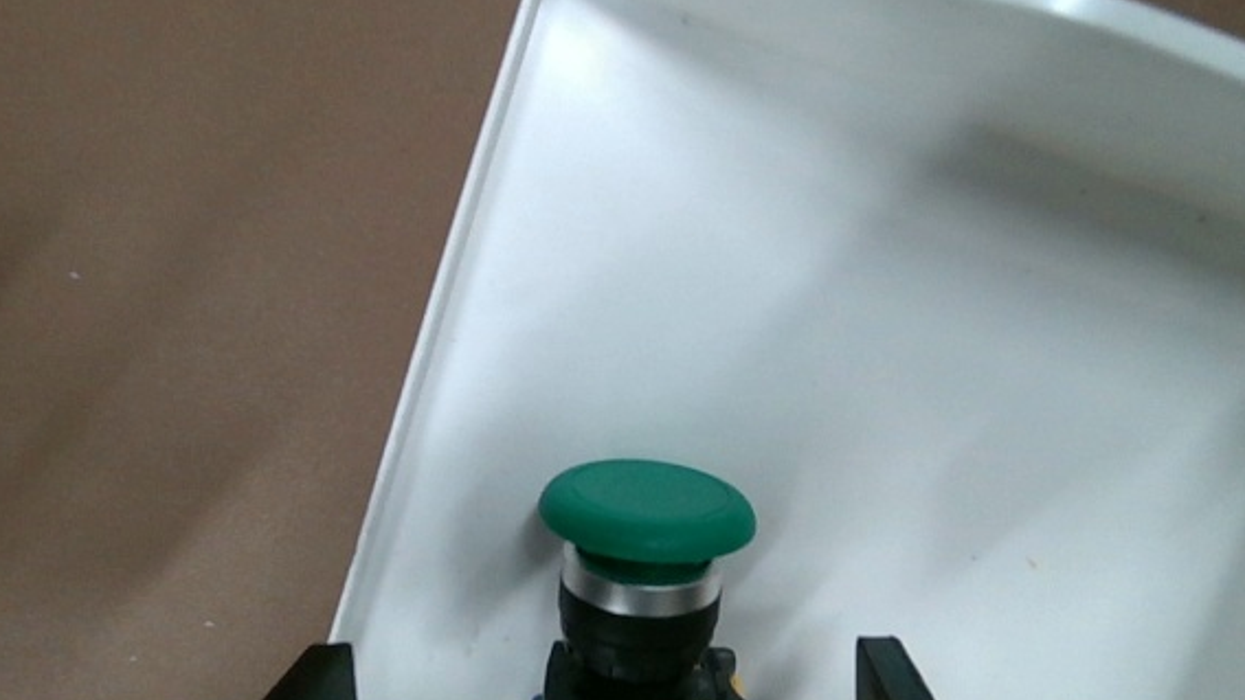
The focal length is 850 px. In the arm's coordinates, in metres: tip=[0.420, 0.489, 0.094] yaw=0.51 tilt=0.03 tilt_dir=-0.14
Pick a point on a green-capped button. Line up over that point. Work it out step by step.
Green-capped button: at (648, 512)
Going straight down, the gripper lands at: (608, 608)
Error right in the picture ≈ 0.010 m
Error up in the picture ≈ 0.020 m
Picture right, in the arm's axes = (cos(yaw), sin(yaw)) = (cos(0.51), sin(0.51)) = (0.873, 0.488)
Picture up, in the arm's axes = (-sin(yaw), cos(yaw)) = (-0.488, 0.873)
Move = error right × picture right + error up × picture up = 0.010 × (0.873, 0.488) + 0.020 × (-0.488, 0.873) = (-0.001, 0.022) m
Goal = tip + move = (0.420, 0.489) + (-0.001, 0.022) = (0.419, 0.511) m
Distance to move = √((-0.001)² + 0.022²) = 0.022 m
Lined up already (within 0.02 m)? 0.022 ≥ 0.02, so no
